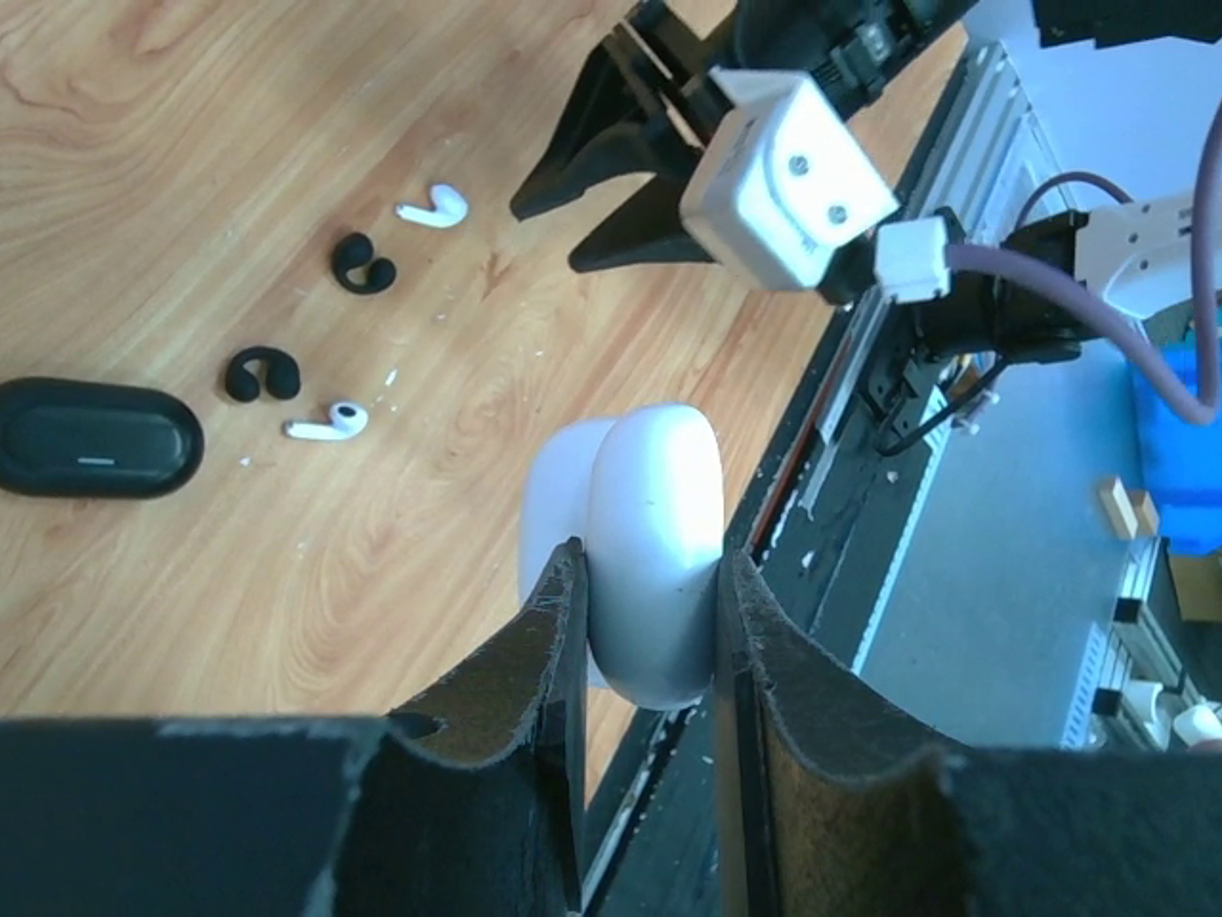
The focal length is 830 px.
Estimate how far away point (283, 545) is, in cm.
33.0
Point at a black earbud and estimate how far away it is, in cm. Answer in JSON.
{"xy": [283, 377], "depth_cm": 32.1}
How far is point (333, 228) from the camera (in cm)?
34.7
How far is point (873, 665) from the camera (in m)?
0.590
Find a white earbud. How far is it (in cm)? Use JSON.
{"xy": [350, 415], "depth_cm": 34.3}
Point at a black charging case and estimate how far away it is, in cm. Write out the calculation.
Position in the image: (69, 438)
Opposite edges: (80, 497), (85, 383)
Apparent size = sqrt((85 - 80)^2 + (497 - 383)^2) = 114 px
Physical size: about 3.8 cm
Distance = focal length * physical size / apparent size = 830 * 3.8 / 114 = 27.7 cm
